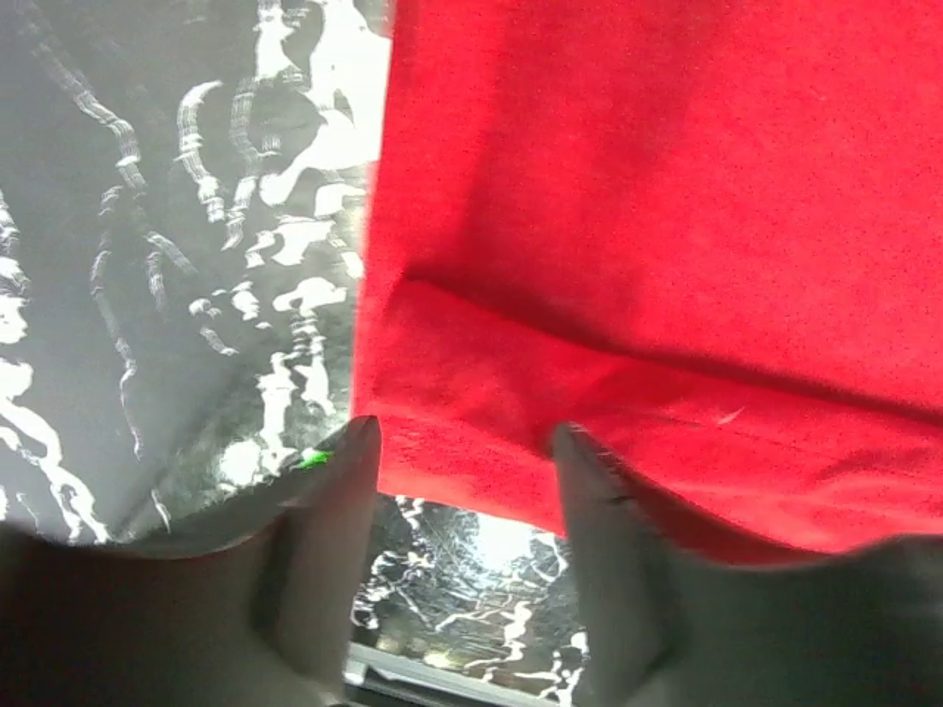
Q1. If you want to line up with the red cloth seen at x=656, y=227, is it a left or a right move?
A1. right

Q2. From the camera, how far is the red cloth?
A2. about 0.15 m

